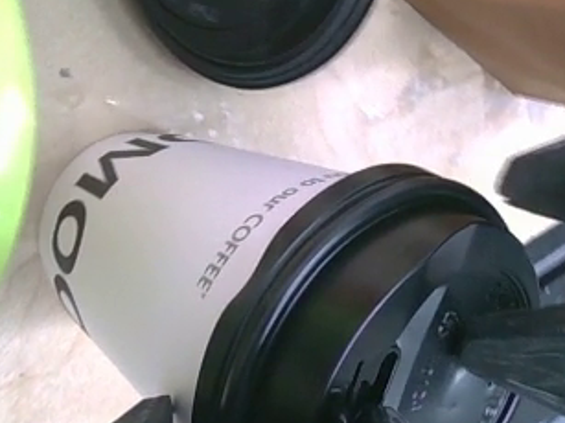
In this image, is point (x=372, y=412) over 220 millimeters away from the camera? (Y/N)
N.

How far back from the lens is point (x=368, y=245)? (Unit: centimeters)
Its depth is about 13.0 centimeters.

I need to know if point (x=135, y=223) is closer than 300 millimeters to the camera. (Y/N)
Y.

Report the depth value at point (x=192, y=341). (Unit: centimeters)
The camera is 13.5 centimeters from point (x=192, y=341).

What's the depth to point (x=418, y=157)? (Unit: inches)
That's 12.6 inches.

